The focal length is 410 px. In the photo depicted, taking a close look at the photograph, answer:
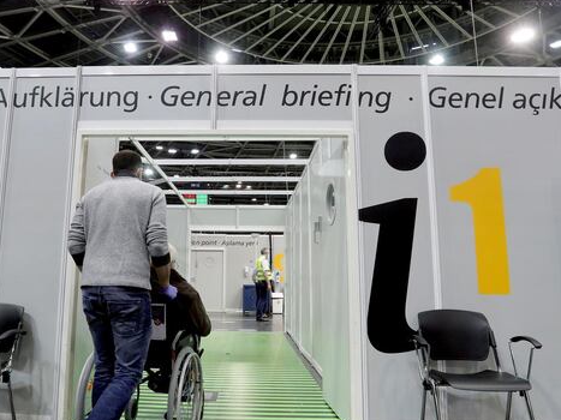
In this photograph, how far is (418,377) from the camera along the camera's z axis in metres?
3.08

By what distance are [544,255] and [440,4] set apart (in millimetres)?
5835

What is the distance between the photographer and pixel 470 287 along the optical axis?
10.6 feet

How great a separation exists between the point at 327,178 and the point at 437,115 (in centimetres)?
117

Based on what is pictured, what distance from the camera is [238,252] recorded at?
13.8m

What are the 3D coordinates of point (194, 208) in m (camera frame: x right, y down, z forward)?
(-2.75, -0.06, 12.52)

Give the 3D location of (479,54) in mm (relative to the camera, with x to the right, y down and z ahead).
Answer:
(4406, -3520, 10013)

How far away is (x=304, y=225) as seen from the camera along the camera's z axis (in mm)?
5911

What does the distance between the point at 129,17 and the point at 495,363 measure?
832 centimetres

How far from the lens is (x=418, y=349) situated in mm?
2812

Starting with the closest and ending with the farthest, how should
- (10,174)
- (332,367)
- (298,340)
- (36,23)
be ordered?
1. (10,174)
2. (332,367)
3. (298,340)
4. (36,23)

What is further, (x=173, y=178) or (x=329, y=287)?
(x=173, y=178)

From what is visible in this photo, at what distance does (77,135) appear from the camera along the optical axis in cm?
308

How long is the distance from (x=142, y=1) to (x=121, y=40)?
2150 mm

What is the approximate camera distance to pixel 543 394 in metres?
3.19

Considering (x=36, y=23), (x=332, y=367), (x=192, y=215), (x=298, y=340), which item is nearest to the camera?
(x=332, y=367)

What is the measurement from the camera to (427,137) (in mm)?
3361

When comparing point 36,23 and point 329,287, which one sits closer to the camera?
point 329,287

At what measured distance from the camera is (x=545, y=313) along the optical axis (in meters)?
3.27

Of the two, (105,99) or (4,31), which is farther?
(4,31)

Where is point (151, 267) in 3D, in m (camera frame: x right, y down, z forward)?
(-0.76, 0.33, 2.32)

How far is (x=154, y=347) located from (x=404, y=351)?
1759 millimetres

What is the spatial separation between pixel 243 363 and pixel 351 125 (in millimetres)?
3576
